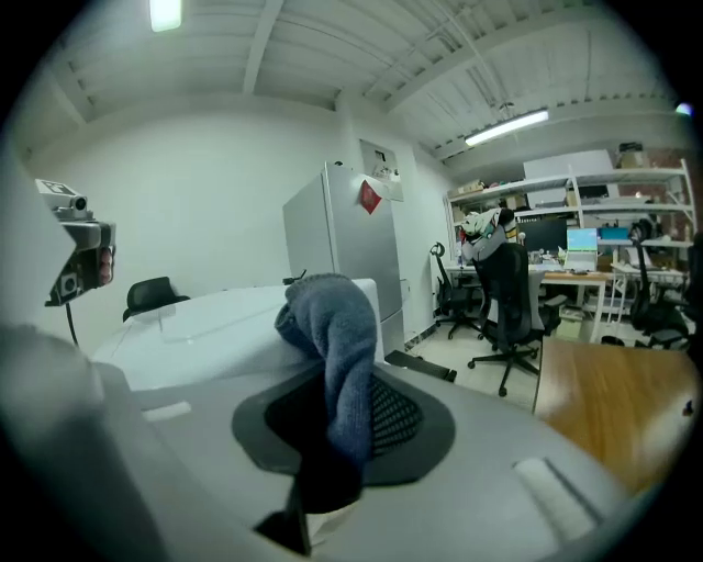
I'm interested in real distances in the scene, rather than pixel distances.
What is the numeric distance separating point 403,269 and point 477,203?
2382 mm

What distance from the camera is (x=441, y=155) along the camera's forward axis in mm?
2387

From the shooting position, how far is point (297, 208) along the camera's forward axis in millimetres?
927

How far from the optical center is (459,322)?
1.802 m

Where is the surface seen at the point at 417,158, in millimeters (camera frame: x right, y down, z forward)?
(1028, -1837, 2085)

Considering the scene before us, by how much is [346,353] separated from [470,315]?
2423mm

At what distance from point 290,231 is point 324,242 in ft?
1.304

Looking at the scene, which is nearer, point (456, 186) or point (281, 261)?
point (281, 261)

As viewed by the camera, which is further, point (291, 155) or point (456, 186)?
point (456, 186)

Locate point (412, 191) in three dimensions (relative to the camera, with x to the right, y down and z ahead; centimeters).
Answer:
(69.7, -98.6, 166.6)

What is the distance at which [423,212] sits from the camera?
1780 mm

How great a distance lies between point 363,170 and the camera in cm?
128.7

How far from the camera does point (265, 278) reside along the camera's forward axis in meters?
1.123

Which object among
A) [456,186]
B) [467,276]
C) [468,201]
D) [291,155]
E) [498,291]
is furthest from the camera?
[456,186]

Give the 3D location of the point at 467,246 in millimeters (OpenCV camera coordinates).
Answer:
(764, -216, 940)

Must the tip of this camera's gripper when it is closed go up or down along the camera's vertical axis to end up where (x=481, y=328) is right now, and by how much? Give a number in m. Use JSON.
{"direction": "down", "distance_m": 0.320}

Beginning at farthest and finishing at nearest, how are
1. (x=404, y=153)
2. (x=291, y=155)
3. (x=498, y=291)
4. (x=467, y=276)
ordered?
1. (x=467, y=276)
2. (x=404, y=153)
3. (x=291, y=155)
4. (x=498, y=291)

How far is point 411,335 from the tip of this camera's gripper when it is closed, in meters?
1.807

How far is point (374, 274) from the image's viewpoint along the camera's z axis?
88.6 cm

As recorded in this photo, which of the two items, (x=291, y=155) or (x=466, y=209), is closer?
(x=291, y=155)

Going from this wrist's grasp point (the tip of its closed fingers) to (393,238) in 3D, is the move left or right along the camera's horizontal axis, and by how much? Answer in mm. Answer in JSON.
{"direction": "right", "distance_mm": 287}

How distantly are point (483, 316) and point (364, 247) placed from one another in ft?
3.539

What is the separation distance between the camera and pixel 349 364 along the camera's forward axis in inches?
3.19

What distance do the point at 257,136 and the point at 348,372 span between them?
1695 mm

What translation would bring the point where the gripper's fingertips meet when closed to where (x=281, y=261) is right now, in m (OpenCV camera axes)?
(-0.506, -0.185, 1.077)

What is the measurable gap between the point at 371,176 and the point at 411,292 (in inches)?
46.95

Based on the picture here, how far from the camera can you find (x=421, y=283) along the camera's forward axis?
5.769 ft
